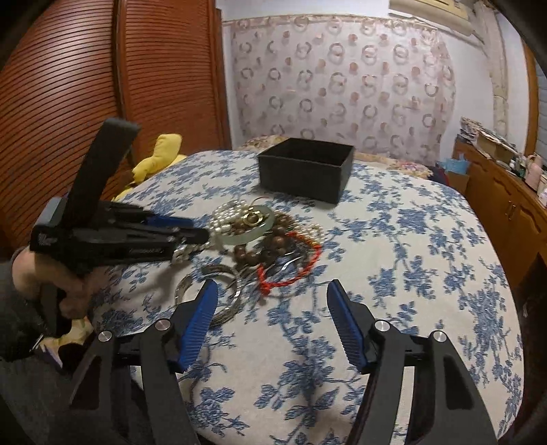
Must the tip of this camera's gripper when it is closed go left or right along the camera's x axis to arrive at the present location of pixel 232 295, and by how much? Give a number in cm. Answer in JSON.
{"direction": "left", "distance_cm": 3.7}

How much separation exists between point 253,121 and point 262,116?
11.7 cm

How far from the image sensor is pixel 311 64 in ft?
5.10

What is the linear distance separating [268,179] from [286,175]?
0.03 metres

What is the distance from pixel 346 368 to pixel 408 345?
0.259ft

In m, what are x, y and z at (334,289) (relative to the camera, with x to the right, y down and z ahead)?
(0.032, 0.030, 0.103)

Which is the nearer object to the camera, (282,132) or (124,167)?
(124,167)

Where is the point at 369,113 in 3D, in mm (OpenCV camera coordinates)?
(941, -1141, 1658)

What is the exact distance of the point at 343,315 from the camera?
0.281 ft

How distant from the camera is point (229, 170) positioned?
0.41m

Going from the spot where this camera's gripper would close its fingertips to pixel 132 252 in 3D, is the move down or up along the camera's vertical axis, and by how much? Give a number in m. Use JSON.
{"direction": "up", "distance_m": 0.021}

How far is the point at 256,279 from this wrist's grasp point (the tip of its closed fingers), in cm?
6.4

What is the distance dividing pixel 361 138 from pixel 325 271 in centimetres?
209.2

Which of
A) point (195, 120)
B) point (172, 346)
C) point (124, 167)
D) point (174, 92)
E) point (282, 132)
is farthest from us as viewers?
point (282, 132)

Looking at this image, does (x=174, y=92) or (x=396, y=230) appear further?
(x=174, y=92)

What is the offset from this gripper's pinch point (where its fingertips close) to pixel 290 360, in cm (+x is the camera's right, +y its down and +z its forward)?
(1.2, 5.6, 0.0)

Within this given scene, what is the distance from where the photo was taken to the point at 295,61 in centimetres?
158.3

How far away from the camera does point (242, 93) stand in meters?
1.97

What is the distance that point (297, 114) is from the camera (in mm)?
1935

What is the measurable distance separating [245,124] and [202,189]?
2.19 metres

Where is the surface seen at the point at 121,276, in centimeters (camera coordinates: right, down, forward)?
(-17.6, 5.2, 19.5)

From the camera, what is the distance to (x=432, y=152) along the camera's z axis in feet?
5.07

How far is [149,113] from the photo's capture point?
2.488 feet

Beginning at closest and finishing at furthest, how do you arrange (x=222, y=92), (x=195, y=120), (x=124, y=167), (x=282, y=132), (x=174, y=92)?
(x=124, y=167), (x=174, y=92), (x=195, y=120), (x=222, y=92), (x=282, y=132)

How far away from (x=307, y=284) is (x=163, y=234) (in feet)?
0.44

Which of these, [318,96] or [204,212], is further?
[318,96]

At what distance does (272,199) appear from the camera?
0.31 m
